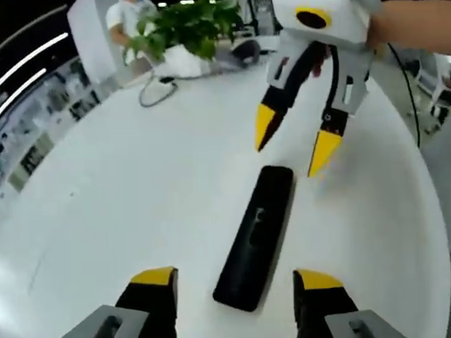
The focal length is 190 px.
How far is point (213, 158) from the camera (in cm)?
27.2
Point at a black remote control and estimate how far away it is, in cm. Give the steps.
Position in the image: (255, 234)
Edge pixels: (238, 229), (278, 245)
Span in the image = √((278 - 238)² + (245 - 229)²) = 43 px
True span ≈ 4.2 cm
Depth = focal length × true span / span in the image = 190 × 4.2 / 43 = 18.6 cm
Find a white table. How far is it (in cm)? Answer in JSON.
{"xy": [120, 195], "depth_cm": 25.9}
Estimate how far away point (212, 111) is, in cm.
36.4
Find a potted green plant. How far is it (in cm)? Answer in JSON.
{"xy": [192, 20], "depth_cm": 36.7}
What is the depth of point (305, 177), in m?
0.221
